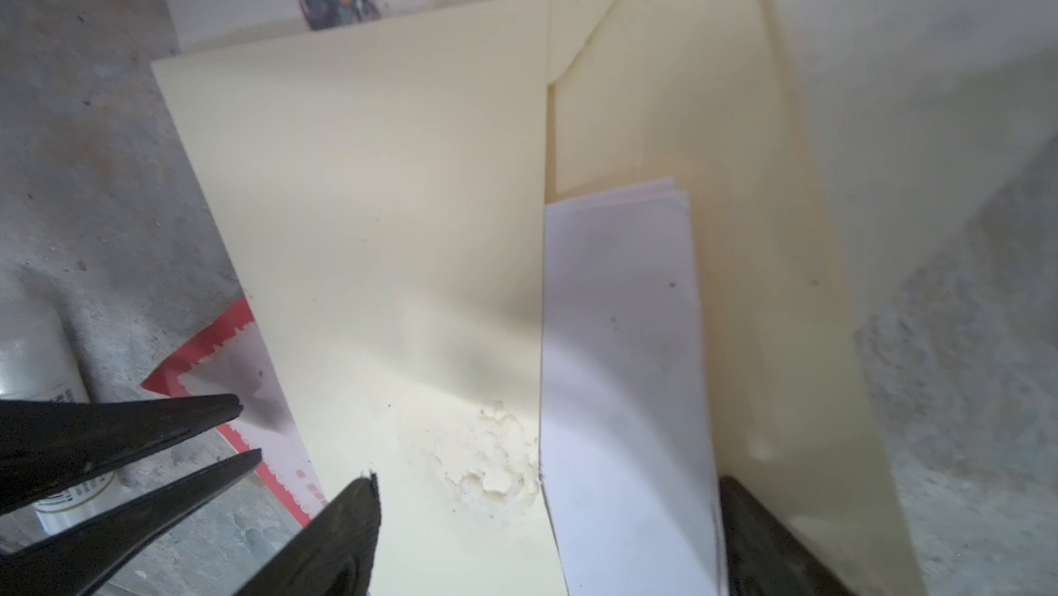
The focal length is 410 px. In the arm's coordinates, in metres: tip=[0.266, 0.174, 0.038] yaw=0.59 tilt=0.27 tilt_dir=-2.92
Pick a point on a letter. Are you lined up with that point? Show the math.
Letter: pixel (623, 349)
Spot straight below the gripper: (550, 434)
Gap right in the image ≈ 0.018 m
Gap up in the image ≈ 0.029 m
Image right, in the arm's axes = (cos(yaw), sin(yaw)) = (cos(0.59), sin(0.59)) = (0.831, 0.556)
Image up, in the arm's axes = (-sin(yaw), cos(yaw)) = (-0.556, 0.831)
Move = gap right × image right + gap up × image up = 0.018 × (0.831, 0.556) + 0.029 × (-0.556, 0.831) = (-0.001, 0.034) m
Goal = tip + move = (0.266, 0.174) + (-0.001, 0.034) = (0.265, 0.208) m
Length of the move = √((-0.001)² + 0.034²) = 0.034 m
Lined up (within 0.02 m)? 0.034 ≥ 0.02, so no
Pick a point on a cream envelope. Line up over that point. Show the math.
Cream envelope: pixel (393, 194)
Spot straight below the gripper: (550, 434)
Gap right in the image ≈ -0.040 m
Gap up in the image ≈ 0.061 m
Image right, in the arm's axes = (cos(yaw), sin(yaw)) = (cos(0.59), sin(0.59)) = (0.831, 0.556)
Image up, in the arm's axes = (-sin(yaw), cos(yaw)) = (-0.556, 0.831)
Move = gap right × image right + gap up × image up = -0.040 × (0.831, 0.556) + 0.061 × (-0.556, 0.831) = (-0.067, 0.028) m
Goal = tip + move = (0.266, 0.174) + (-0.067, 0.028) = (0.199, 0.202) m
Length of the move = √((-0.067)² + 0.028²) = 0.073 m
Lined up before moving (within 0.02 m)? 0.073 ≥ 0.02, so no
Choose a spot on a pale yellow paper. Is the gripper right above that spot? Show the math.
Pale yellow paper: pixel (403, 231)
Spot straight below the gripper: (550, 434)
Gap right in the image ≈ -0.038 m
Gap up in the image ≈ 0.052 m
Image right, in the arm's axes = (cos(yaw), sin(yaw)) = (cos(0.59), sin(0.59)) = (0.831, 0.556)
Image up, in the arm's axes = (-sin(yaw), cos(yaw)) = (-0.556, 0.831)
Move = gap right × image right + gap up × image up = -0.038 × (0.831, 0.556) + 0.052 × (-0.556, 0.831) = (-0.060, 0.022) m
Goal = tip + move = (0.266, 0.174) + (-0.060, 0.022) = (0.206, 0.196) m
Length of the move = √((-0.060)² + 0.022²) = 0.064 m
Lined up (within 0.02 m)? 0.064 ≥ 0.02, so no
